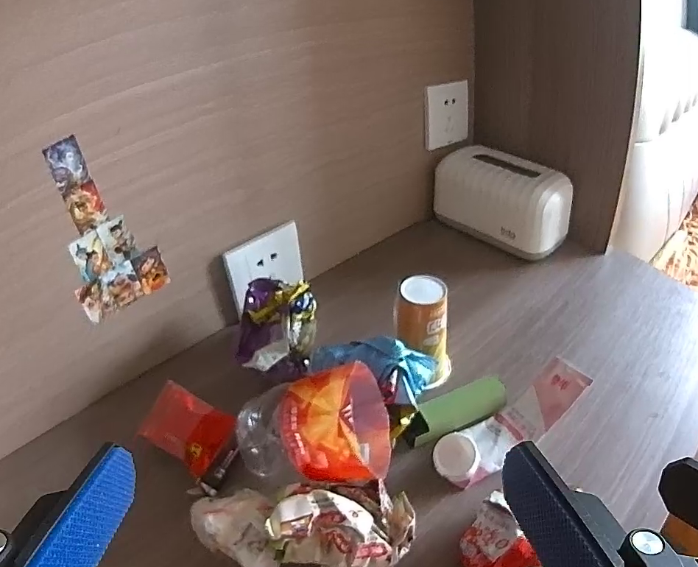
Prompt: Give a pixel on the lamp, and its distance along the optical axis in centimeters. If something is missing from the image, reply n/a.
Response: n/a

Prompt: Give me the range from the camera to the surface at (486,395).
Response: Approx. 34.7cm

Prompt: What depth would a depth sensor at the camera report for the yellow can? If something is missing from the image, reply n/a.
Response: Approx. 35.1cm

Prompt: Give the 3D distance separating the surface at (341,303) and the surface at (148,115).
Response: Approx. 27.5cm

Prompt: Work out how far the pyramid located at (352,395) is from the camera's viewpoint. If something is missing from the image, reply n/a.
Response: n/a

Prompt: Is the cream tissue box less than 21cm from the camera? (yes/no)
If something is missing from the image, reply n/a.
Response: No

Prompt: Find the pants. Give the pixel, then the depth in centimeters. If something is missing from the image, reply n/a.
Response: n/a

